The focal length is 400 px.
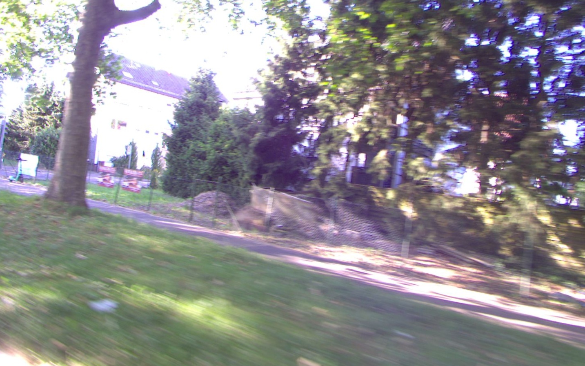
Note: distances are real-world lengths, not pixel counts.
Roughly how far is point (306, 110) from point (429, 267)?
9.85 metres

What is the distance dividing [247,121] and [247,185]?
372 cm

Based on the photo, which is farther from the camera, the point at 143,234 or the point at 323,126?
the point at 323,126

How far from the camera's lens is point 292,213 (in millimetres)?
14162

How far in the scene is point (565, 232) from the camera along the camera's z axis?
437 inches

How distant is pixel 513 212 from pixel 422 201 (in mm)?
3984

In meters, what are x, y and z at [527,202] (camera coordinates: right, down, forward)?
(5.79, 0.47, 9.76)

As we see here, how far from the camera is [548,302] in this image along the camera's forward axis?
8.44 meters

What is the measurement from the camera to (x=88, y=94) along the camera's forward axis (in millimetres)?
9395

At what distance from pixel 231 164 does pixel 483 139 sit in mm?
12580

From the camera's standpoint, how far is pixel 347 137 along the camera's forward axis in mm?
15345

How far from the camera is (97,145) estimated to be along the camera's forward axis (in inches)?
1799

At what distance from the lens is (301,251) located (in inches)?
447

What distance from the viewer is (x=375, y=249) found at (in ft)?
40.8

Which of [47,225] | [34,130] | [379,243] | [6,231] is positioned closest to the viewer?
[6,231]

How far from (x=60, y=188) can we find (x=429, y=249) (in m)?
10.0

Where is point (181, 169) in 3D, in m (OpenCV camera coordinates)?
(-6.81, -0.80, 24.91)

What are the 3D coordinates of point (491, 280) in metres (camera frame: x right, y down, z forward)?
(4.87, 2.31, 9.69)

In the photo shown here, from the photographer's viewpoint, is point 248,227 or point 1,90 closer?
point 248,227

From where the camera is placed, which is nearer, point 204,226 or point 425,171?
point 425,171

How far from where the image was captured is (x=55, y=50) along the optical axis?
14284 millimetres

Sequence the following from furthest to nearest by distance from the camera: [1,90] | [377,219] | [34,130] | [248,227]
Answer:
[34,130] > [1,90] > [377,219] > [248,227]

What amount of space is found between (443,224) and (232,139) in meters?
10.9
